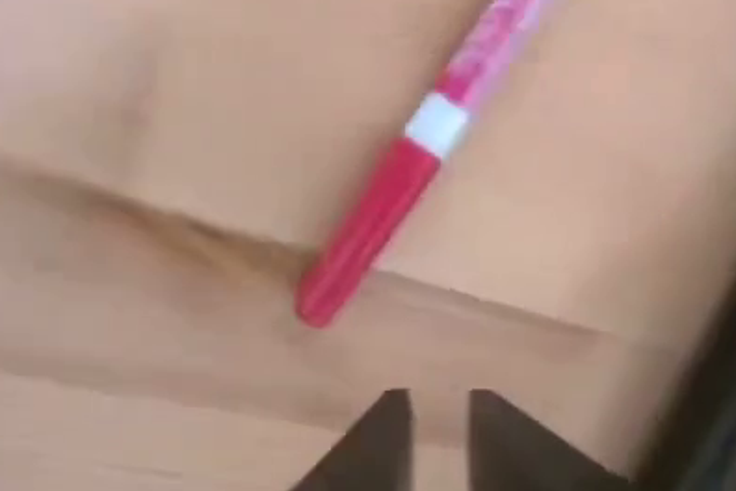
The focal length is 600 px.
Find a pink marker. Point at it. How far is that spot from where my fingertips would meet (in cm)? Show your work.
Where the fingertips would meet: at (443, 415), depth ≈ 10.9 cm
Pink marker: at (433, 131), depth ≈ 13.1 cm
Ahead = object depth - fingertip depth = 13.1 - 10.9 = 2.2 cm
Right of the fingertips ≈ 0.0 cm
Down from the fingertips ≈ -5.8 cm
Distance = √(ahead² + right² + down²) = √(2.2² + 0.0² + (-5.8)²) = 6.2 cm
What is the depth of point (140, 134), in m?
0.122
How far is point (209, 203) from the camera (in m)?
0.130
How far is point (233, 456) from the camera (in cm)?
15.6
